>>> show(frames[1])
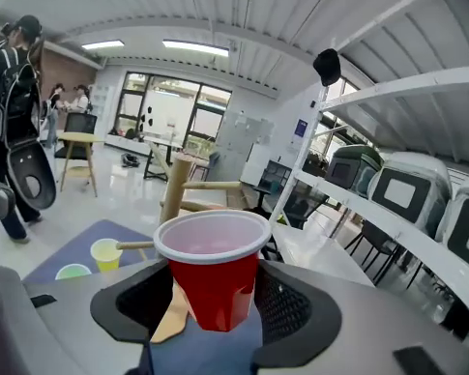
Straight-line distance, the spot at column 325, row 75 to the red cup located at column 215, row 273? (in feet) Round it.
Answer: 3 ft.
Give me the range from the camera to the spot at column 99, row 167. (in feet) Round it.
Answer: 7 ft.
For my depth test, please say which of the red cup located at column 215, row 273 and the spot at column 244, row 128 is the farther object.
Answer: The spot at column 244, row 128.
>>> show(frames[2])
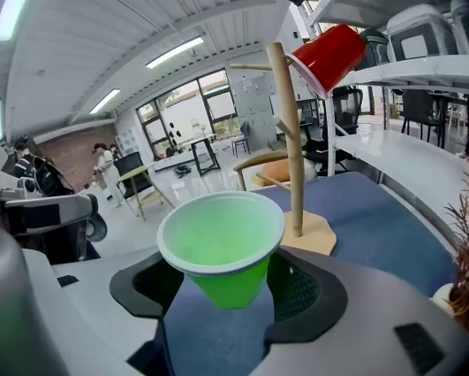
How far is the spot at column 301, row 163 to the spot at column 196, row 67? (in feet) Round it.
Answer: 14 ft.
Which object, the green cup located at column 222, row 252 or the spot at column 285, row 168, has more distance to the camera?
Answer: The spot at column 285, row 168.
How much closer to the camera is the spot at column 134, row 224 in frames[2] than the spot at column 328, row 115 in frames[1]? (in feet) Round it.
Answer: 7 ft.
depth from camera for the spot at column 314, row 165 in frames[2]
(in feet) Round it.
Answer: 4 ft.
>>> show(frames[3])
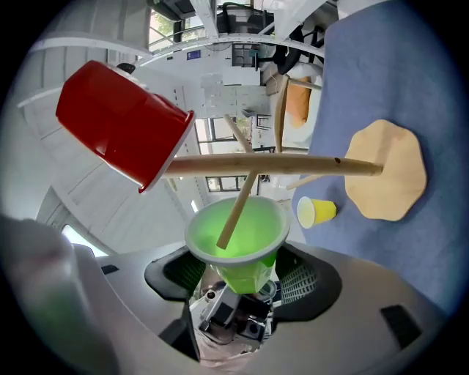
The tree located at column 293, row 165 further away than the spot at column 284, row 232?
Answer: Yes.
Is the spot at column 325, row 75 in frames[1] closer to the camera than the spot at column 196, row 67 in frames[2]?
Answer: Yes.
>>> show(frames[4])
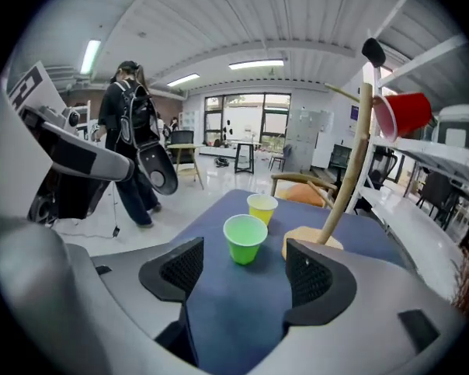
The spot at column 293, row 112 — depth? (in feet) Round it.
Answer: 9 ft.
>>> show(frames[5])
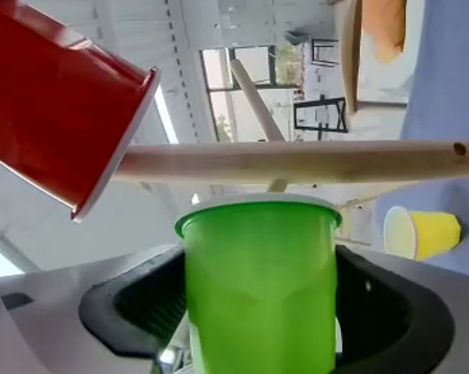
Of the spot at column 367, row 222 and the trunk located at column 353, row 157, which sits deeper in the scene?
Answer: The spot at column 367, row 222.
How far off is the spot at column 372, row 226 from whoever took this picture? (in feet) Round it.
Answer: 6 ft.
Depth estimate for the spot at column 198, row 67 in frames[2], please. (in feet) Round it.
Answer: 9 ft.
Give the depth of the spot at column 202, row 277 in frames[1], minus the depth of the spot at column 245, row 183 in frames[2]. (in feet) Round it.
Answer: -5 ft.
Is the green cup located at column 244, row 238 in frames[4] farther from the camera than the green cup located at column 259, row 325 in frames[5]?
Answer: Yes.
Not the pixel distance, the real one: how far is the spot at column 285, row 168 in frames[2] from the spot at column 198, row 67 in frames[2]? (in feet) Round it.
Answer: 13 ft.
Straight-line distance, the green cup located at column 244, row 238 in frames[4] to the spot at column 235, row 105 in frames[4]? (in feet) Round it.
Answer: 16 ft.
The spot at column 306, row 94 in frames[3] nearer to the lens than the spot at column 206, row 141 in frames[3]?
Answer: Yes.
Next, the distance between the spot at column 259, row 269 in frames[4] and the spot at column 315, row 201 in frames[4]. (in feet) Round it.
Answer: 4 ft.
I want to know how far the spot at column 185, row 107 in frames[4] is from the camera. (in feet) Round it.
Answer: 15 ft.
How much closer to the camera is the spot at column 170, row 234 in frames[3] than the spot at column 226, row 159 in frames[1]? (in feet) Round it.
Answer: 3 ft.
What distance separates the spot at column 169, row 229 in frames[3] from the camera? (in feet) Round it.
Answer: 9 ft.
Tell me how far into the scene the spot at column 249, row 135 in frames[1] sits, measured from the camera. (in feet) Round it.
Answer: 11 ft.
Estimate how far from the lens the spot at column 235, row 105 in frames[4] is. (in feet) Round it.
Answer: 13 ft.
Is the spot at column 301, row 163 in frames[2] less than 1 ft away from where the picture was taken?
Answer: Yes.
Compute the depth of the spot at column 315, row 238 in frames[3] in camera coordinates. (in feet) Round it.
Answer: 1 ft.
